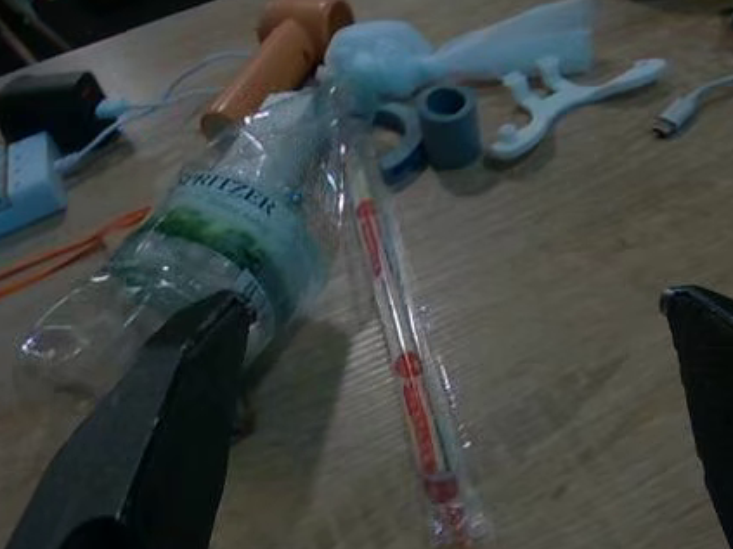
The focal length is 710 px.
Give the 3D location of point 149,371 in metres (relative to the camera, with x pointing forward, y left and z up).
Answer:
(0.083, 0.025, -0.011)

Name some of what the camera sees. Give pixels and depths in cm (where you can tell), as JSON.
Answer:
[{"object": "crushed plastic bottle", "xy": [186, 248], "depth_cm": 24.1}, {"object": "clear red-printed tube", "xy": [399, 359]}]

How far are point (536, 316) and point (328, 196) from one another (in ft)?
0.37

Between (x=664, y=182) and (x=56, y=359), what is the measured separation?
0.24 m

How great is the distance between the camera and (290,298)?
260mm

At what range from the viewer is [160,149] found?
0.42 m

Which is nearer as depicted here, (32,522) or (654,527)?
(32,522)

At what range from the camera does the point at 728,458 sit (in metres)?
0.09

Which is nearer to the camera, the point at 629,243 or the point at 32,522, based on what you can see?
the point at 32,522

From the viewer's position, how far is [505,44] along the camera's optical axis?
36.5 cm

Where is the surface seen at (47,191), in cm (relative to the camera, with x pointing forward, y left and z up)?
(38.6, 17.0, 4.5)

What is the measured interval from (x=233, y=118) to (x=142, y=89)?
0.14 metres

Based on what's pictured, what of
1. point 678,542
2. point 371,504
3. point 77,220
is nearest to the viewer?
point 678,542

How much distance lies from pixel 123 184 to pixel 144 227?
0.523ft

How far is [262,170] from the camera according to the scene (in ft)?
0.91

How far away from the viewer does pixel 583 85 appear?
360mm

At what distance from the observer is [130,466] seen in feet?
0.23

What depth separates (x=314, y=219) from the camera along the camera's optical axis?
11.17 inches
